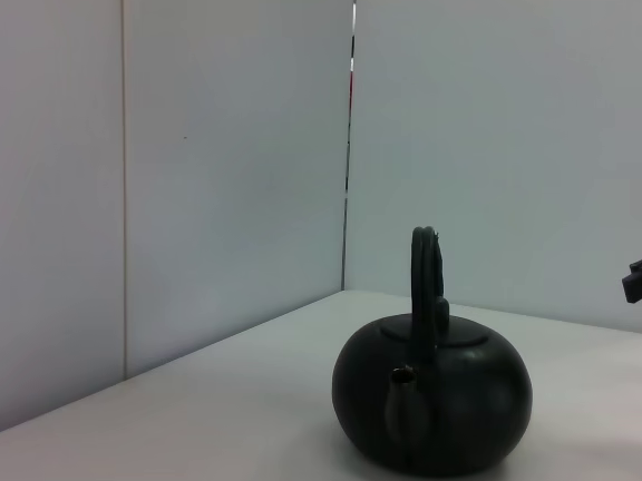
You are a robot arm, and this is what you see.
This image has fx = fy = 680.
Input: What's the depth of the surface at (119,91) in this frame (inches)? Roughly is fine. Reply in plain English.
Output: From where the picture was taken, the surface at (119,91) is about 22 inches away.
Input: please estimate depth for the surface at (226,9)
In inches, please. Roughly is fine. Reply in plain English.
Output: The distance between the lens and the surface at (226,9) is 27 inches.
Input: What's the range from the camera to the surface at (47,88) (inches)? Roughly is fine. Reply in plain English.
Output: The depth of the surface at (47,88) is 20 inches.
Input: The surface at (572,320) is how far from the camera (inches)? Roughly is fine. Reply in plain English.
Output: Looking through the camera, the surface at (572,320) is about 33 inches away.
